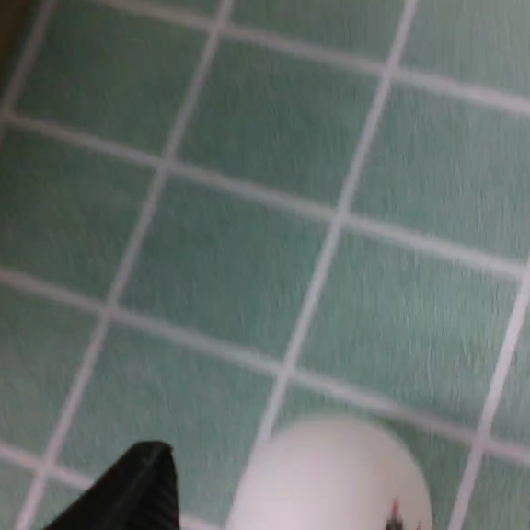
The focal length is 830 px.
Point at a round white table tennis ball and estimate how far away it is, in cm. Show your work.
Position in the image: (332, 512)
Endpoints: (234, 508), (431, 508)
Apparent span = 431 - 234 = 197 px
True span ~ 3.8 cm
Depth = focal length * true span / apparent span = 830 * 3.8 / 197 = 16.0 cm
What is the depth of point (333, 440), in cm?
15.9
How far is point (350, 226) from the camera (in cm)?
20.3
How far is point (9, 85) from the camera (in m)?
0.22
